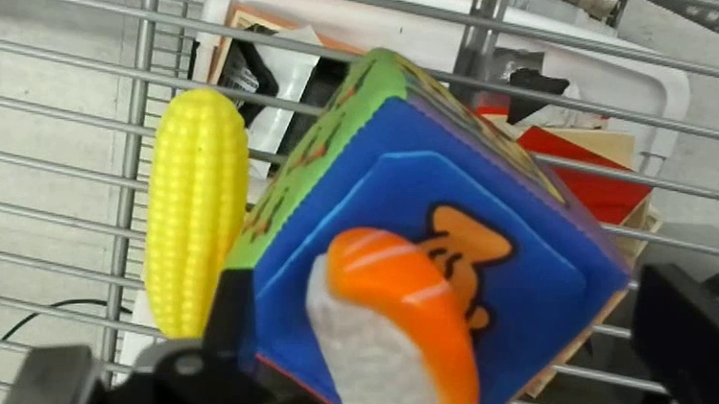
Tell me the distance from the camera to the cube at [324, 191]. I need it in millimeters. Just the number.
161
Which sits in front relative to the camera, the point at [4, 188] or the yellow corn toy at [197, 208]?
yellow corn toy at [197, 208]
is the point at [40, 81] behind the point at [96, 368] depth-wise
Yes.
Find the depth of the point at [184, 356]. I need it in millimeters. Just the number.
118
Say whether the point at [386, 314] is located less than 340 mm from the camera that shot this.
Yes.
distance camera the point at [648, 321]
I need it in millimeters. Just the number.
149
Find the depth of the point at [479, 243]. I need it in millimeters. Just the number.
162
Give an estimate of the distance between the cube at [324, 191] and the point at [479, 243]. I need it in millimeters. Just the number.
37
